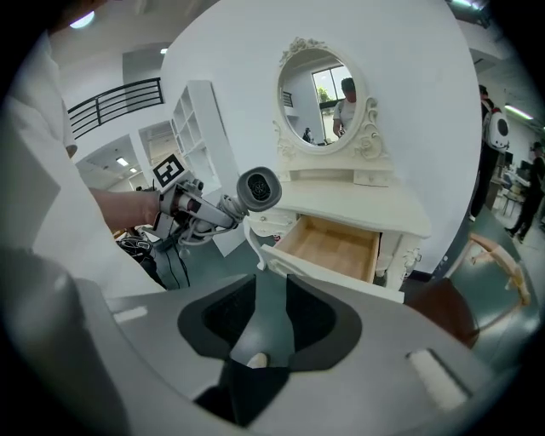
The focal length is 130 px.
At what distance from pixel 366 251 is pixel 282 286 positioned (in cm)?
81.0

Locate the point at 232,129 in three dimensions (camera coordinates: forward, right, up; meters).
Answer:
(1.143, -0.408, 0.857)

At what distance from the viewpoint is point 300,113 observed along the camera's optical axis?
708mm

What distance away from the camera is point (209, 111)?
3.437 feet

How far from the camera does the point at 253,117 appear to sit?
91.2 cm

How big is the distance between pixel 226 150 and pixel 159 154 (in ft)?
11.582

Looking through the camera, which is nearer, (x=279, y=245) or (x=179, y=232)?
(x=179, y=232)

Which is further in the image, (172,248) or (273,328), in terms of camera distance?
(172,248)

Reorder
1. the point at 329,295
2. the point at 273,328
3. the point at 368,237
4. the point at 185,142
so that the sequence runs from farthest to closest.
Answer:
the point at 185,142 → the point at 273,328 → the point at 368,237 → the point at 329,295

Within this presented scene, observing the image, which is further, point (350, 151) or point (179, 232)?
point (350, 151)

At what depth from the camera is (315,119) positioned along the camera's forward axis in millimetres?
677

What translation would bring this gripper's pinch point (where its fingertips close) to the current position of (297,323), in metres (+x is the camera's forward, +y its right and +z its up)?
(-0.024, 0.026, -0.033)

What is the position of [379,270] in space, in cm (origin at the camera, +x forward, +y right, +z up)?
(40.2, 42.4, -22.5)

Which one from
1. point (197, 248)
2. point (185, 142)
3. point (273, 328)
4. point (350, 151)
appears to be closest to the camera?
point (350, 151)

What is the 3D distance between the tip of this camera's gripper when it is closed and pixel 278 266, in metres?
0.327

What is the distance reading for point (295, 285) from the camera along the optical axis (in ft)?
0.288

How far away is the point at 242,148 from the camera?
1.201 m

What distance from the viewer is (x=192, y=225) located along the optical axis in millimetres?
224

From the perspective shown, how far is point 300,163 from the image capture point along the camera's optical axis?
82.3 centimetres

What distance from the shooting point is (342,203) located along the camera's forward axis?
0.482 meters

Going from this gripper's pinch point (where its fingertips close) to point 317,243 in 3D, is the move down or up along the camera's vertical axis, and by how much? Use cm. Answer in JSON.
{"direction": "down", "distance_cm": 6.9}

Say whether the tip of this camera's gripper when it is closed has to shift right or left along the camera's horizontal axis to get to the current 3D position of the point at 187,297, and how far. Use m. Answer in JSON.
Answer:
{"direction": "left", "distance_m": 0.043}

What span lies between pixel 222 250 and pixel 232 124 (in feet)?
4.558

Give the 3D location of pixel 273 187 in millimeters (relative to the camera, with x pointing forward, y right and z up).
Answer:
(194, 1, 40)

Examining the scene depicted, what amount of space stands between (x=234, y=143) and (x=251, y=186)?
4.311ft

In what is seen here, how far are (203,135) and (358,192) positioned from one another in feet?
4.548

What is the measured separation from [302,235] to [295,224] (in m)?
0.071
